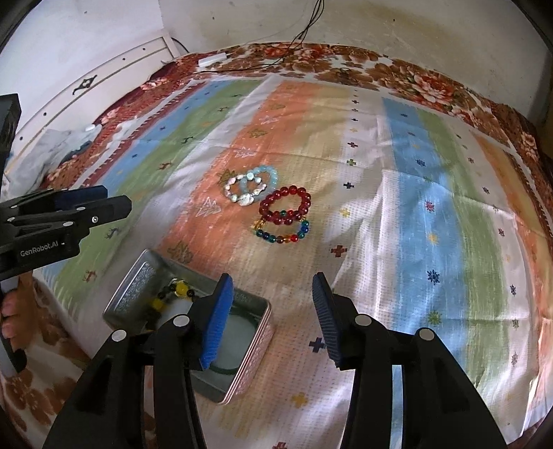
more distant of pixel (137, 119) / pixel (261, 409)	pixel (137, 119)
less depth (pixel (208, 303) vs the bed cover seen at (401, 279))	pixel (208, 303)
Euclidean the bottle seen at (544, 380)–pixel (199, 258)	not in view
